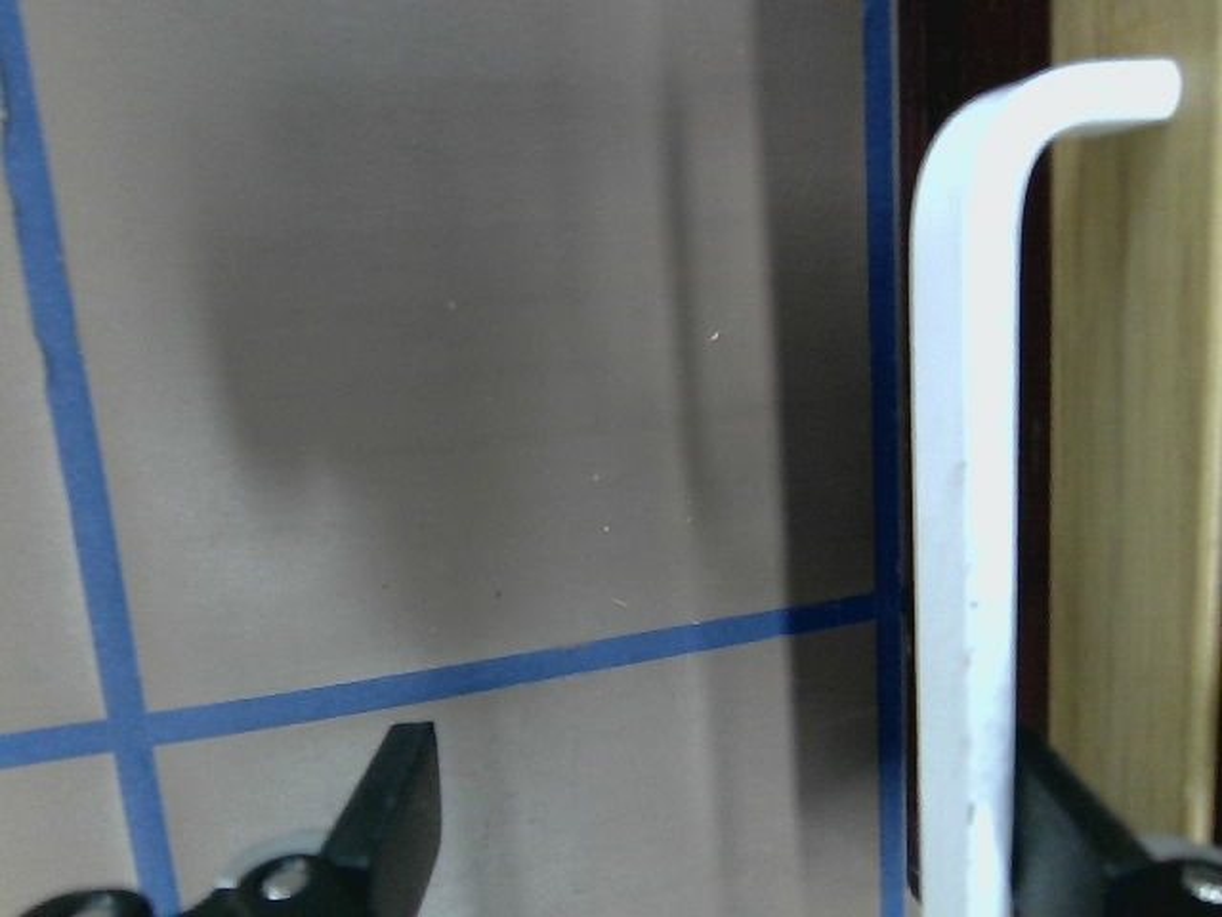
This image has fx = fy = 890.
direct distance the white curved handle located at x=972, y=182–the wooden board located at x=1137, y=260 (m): 0.038
